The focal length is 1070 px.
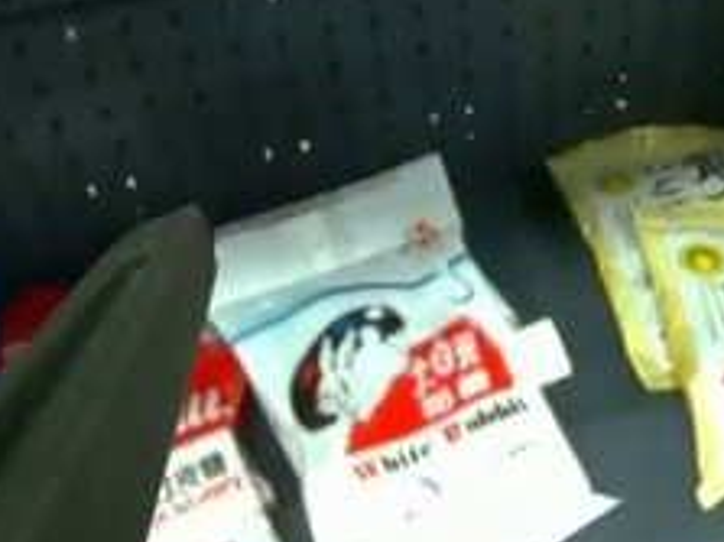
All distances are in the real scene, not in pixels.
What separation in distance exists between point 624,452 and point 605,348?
66mm

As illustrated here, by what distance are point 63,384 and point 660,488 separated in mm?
431

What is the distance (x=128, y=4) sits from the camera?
0.545 metres

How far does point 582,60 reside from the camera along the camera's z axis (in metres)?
0.613

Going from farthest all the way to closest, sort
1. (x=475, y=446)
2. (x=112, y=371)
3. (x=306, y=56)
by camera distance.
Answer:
(x=306, y=56)
(x=475, y=446)
(x=112, y=371)

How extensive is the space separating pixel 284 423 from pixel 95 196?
0.189m

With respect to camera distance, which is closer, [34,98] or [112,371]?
[112,371]

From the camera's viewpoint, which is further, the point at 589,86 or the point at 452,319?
the point at 589,86

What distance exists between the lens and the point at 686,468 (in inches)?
19.46

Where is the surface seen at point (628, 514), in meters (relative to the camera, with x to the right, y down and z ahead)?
(0.124, 0.115, 0.483)

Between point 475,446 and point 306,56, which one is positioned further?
point 306,56

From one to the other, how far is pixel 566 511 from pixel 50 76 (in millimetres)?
330

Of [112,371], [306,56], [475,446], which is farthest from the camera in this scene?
[306,56]

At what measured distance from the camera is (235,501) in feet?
1.566

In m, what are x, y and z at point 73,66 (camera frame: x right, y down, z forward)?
(-0.139, -0.099, 0.561)

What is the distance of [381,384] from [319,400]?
0.096ft

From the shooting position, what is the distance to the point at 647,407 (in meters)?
0.523

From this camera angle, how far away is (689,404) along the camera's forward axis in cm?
50.8

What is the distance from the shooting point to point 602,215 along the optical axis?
0.599m

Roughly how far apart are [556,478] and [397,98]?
23.7cm

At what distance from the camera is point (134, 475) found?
109mm

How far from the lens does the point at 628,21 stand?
1.968 feet

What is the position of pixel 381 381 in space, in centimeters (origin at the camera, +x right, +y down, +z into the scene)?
(1.0, 5.3, 50.6)
